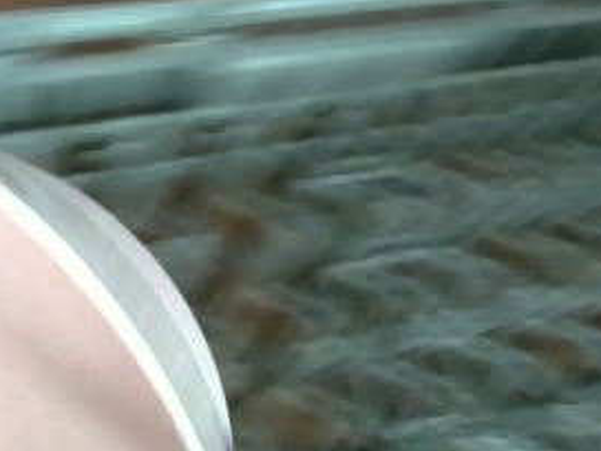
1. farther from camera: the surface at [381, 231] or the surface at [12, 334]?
the surface at [381, 231]
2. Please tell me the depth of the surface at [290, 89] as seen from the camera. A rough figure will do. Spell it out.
four hundred one millimetres
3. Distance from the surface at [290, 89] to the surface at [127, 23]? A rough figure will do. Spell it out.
one hundred eleven millimetres
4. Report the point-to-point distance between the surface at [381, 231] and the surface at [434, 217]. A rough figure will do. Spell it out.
thirty-five millimetres
